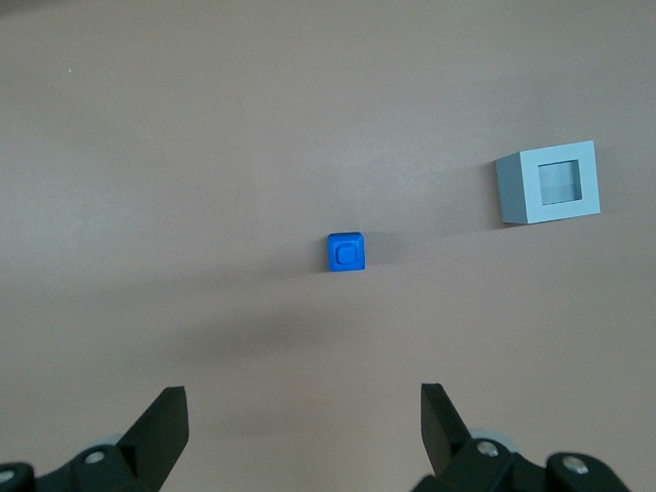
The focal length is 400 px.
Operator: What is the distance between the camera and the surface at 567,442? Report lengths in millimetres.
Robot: 591 millimetres.
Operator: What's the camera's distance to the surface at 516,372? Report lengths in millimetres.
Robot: 585 millimetres.
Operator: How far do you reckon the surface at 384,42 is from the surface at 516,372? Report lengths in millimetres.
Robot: 517 millimetres.
